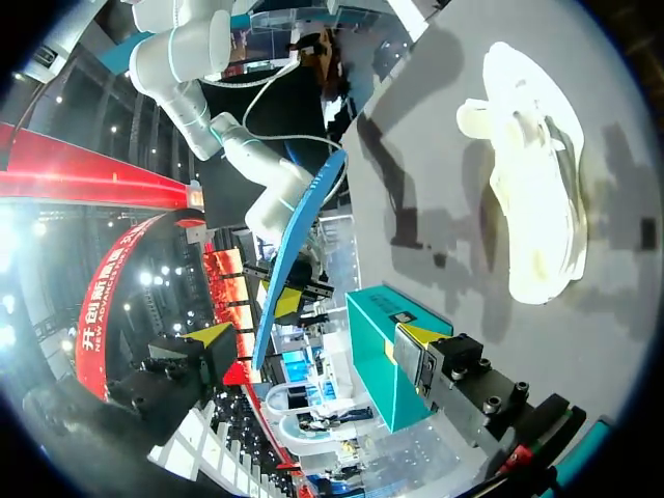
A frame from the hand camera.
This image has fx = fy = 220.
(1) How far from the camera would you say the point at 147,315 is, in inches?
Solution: 148.5 inches
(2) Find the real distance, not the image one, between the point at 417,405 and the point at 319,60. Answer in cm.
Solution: 470.9 centimetres
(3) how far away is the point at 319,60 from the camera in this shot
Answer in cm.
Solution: 300.7 centimetres
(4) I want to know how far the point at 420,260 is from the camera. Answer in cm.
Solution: 49.6 centimetres
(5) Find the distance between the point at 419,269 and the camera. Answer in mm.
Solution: 504 millimetres
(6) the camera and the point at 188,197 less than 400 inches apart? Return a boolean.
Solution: true
